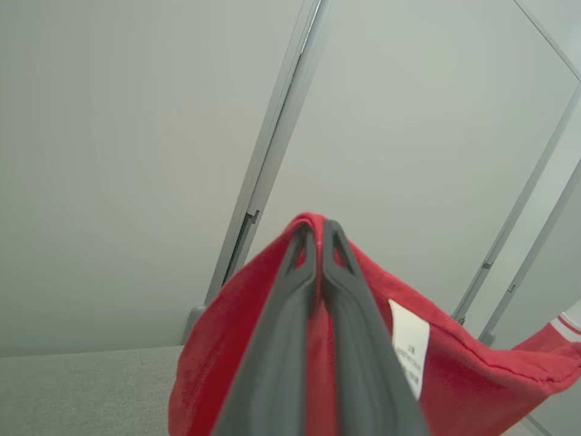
Point (x=107, y=312) is it farther from camera than point (x=508, y=39)?
a) Yes b) No
b
Point (x=555, y=223) is it farther from camera than point (x=99, y=398)?
a) Yes b) No
a
Point (x=431, y=126) is it farther from camera than point (x=60, y=33)?
a) No b) Yes
b
How far away from the viewer does point (x=523, y=217) sit?
a) 543 mm b) 1119 mm
b
I'd like to know the distance between point (x=555, y=223) and point (x=523, y=217).
a) 396 mm b) 823 mm c) 191 mm d) 92 mm
c
Next, the distance between point (x=508, y=39) and point (x=60, y=33).
a) 544 mm b) 1052 mm
b
In three-dimensional space, how far apart are point (x=431, y=126) and point (x=99, y=398)?
a) 4140 mm b) 1906 mm c) 8995 mm d) 877 mm
d
